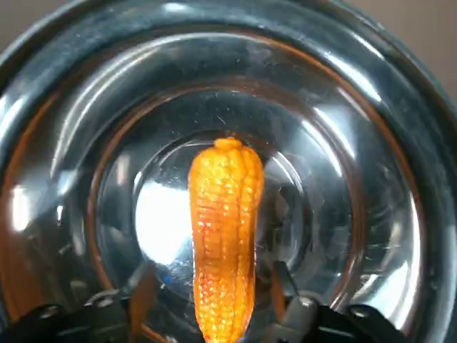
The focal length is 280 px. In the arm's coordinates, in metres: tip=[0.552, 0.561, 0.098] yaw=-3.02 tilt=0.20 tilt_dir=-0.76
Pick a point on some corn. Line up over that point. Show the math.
Corn: pixel (225, 236)
Going straight down, the gripper lands at: (214, 269)
Offset right in the picture ≈ 0.008 m
Offset up in the picture ≈ 0.020 m
Picture right, in the arm's axes = (cos(yaw), sin(yaw)) = (cos(-3.02), sin(-3.02)) = (-0.993, -0.121)
Picture up, in the arm's axes = (-sin(yaw), cos(yaw)) = (0.121, -0.993)
Move = offset right × picture right + offset up × picture up = 0.008 × (-0.993, -0.121) + 0.020 × (0.121, -0.993) = (-0.006, -0.021) m
Target = tip + move = (0.552, 0.561) + (-0.006, -0.021) = (0.546, 0.540) m
Length of the move = √((-0.006)² + (-0.021)²) = 0.022 m
Lined up to begin with (within 0.02 m)? 0.022 ≥ 0.02, so no
